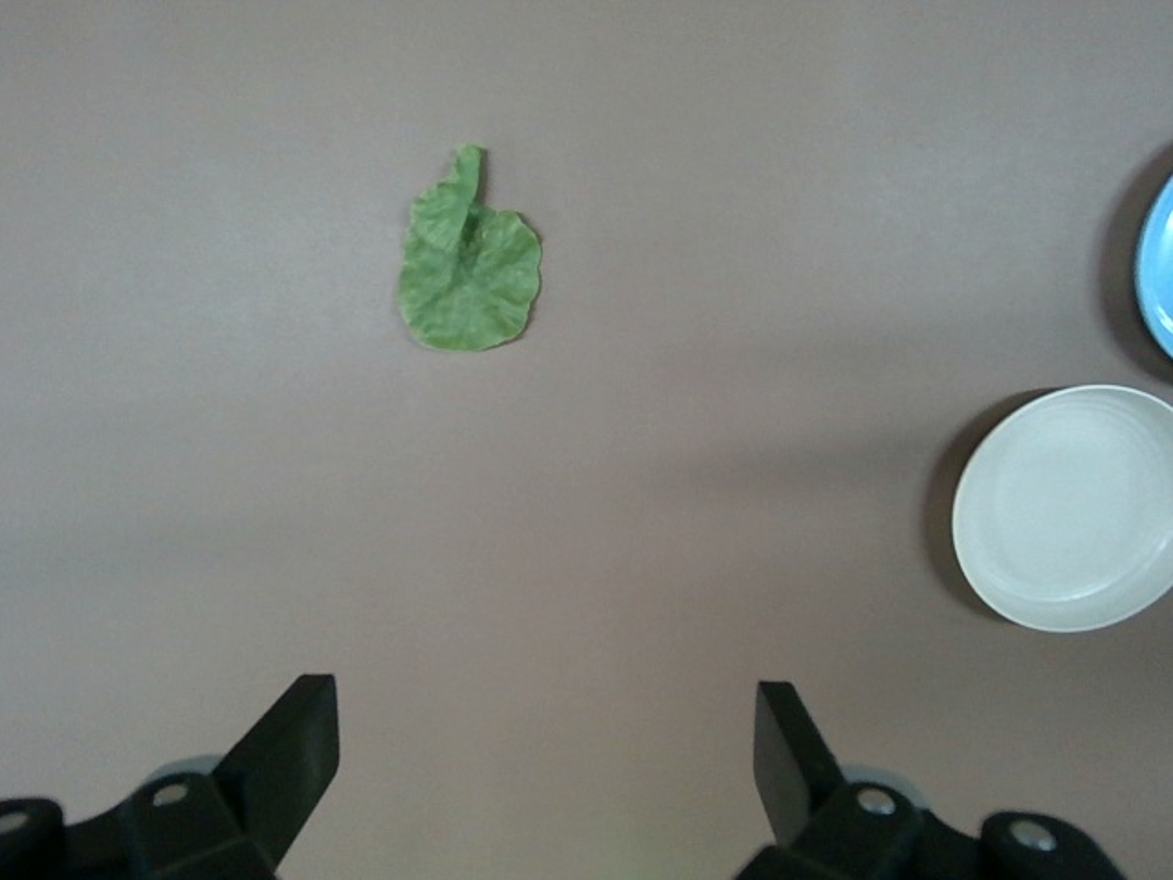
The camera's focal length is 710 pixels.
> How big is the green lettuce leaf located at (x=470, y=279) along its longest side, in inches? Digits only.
5.7
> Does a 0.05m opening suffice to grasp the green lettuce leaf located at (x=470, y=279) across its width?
no
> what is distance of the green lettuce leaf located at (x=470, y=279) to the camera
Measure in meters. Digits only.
0.529
